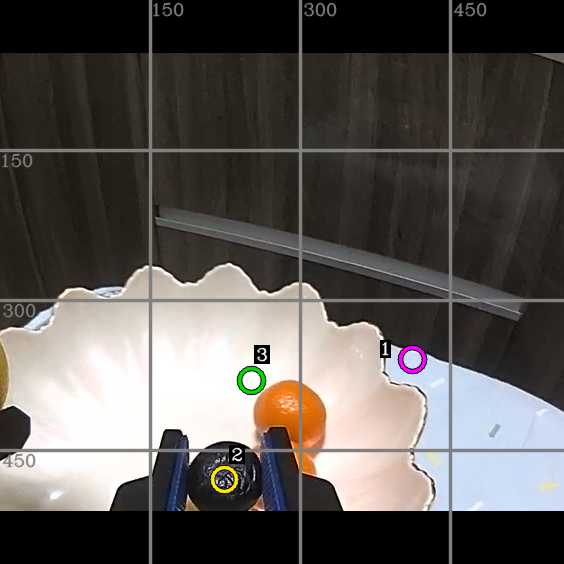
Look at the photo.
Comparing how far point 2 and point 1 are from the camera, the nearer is point 2.
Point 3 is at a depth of 323 millimetres.
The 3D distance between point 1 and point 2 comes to 293 millimetres.
